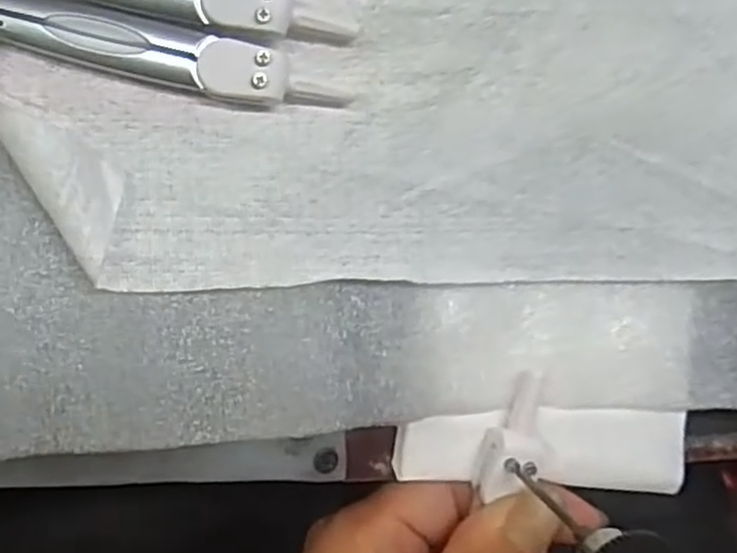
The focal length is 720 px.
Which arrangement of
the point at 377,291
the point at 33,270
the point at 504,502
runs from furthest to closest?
the point at 504,502 → the point at 377,291 → the point at 33,270

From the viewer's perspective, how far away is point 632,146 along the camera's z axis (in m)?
0.23

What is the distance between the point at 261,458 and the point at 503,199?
0.10 meters

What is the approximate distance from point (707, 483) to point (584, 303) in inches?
9.57

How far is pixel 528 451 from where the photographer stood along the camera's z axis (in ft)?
0.75

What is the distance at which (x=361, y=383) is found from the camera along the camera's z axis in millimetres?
194

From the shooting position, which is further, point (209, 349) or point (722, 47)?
point (722, 47)

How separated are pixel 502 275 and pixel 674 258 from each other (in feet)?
0.17

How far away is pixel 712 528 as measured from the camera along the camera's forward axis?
430 mm

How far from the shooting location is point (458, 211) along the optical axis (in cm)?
21.2

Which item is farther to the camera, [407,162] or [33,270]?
[407,162]

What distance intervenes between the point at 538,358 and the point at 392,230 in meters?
0.06

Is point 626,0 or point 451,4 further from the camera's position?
point 626,0

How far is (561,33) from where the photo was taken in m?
0.21

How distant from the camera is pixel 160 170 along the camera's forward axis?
17.2 cm

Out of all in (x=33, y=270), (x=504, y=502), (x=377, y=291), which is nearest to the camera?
(x=33, y=270)

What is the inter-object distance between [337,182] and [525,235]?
0.06m

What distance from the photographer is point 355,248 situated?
0.645 feet

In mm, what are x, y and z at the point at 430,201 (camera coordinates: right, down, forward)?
(15, -21, 208)

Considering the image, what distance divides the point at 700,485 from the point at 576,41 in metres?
0.30

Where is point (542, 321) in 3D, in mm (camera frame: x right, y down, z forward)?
(48, 12, 231)

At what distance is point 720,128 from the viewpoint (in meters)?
0.23

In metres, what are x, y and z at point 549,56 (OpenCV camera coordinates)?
(0.049, -0.063, 0.215)
